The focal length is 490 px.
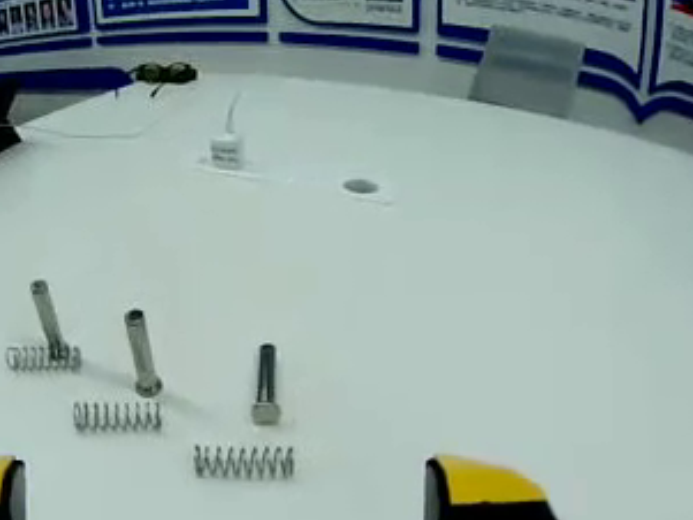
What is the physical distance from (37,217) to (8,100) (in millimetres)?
351

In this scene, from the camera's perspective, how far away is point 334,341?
1.075ft

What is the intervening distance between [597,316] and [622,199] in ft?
1.063

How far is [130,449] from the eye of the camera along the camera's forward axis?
0.230 meters

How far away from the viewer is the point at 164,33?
2368 mm

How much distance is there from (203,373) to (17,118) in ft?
12.980

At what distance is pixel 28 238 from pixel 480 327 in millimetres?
424

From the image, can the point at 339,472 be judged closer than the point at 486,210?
Yes

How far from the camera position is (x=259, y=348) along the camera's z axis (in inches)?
12.43

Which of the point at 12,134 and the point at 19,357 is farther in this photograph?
the point at 12,134

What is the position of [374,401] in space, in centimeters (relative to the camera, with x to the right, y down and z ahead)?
(1.9, 8.5, 28.5)

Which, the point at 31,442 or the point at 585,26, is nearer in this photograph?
the point at 31,442

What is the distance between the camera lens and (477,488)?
0.091 meters

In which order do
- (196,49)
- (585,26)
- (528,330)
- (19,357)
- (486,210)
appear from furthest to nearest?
(196,49)
(585,26)
(486,210)
(528,330)
(19,357)

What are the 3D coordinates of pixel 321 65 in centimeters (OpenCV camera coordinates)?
(-9.3, -94.7, 223.8)

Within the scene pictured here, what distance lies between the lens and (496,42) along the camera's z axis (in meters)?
1.659

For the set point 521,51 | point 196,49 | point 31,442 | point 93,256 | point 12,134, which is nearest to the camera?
point 31,442

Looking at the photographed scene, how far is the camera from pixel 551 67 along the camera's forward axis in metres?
1.512

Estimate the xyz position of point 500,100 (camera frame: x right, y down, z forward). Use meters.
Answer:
(0.590, -0.565, 1.653)

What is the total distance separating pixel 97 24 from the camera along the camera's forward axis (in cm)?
244.2

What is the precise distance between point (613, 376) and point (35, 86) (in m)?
3.793

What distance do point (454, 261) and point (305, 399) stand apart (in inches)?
8.22

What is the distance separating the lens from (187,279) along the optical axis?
37.5 cm
